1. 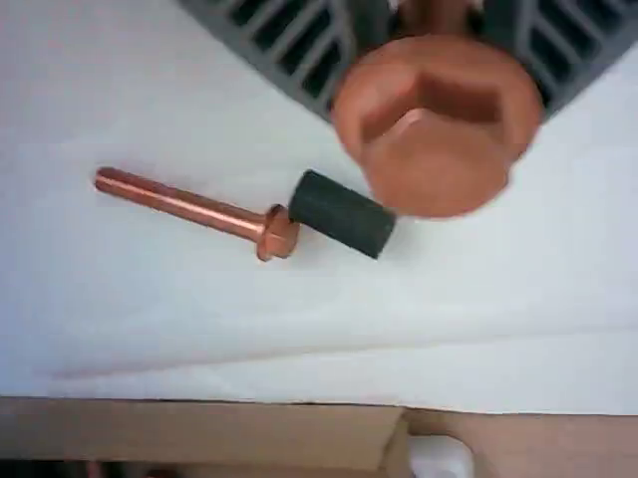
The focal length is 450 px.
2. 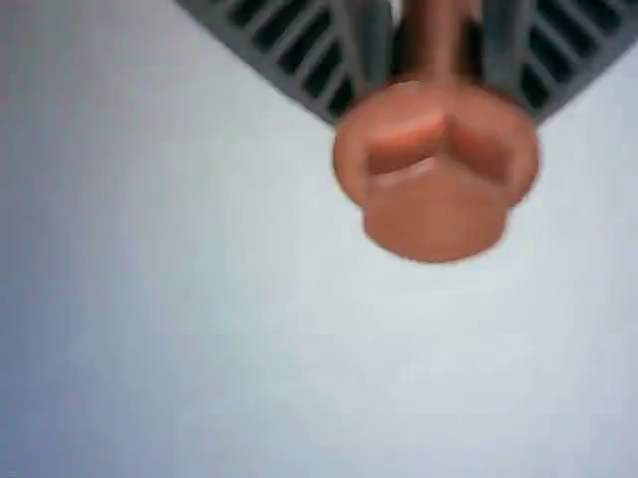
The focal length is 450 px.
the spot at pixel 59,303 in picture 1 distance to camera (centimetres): 28.5
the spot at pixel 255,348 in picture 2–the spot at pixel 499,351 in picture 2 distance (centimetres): 15.7
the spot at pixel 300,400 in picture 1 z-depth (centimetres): 29.6
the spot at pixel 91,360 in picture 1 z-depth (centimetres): 28.1
